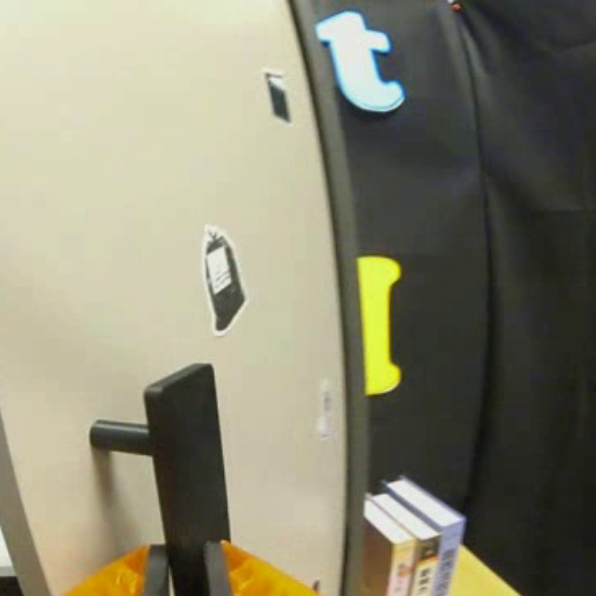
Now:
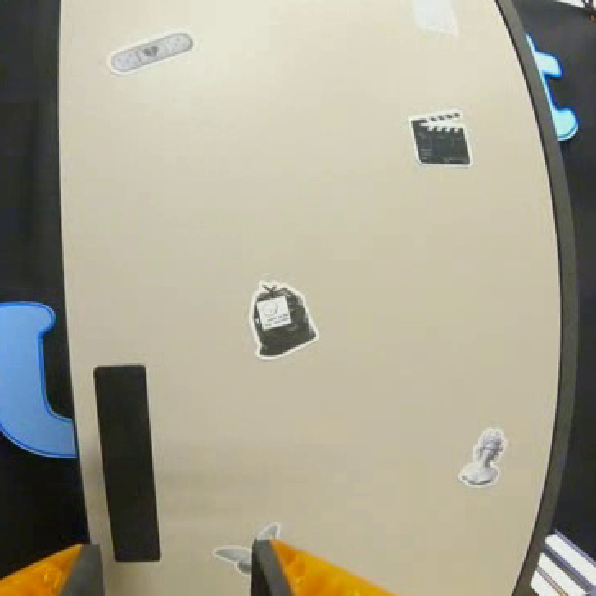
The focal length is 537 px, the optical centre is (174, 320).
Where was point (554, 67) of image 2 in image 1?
[383, 43]
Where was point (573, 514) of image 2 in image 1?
[425, 463]
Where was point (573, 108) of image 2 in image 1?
[400, 81]
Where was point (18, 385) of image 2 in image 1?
out of view
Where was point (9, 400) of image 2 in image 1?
out of view
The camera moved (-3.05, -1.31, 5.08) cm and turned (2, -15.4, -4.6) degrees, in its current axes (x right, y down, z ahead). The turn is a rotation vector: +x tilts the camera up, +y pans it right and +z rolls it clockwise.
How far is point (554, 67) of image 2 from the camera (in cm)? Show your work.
Match in image 1: (383, 43)
Lens distortion: too large to triangulate
Estimated depth ≈ 79.4 cm
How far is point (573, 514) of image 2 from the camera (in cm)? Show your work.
Match in image 1: (425, 463)
Lens distortion: too large to triangulate
Estimated depth ≈ 86.8 cm
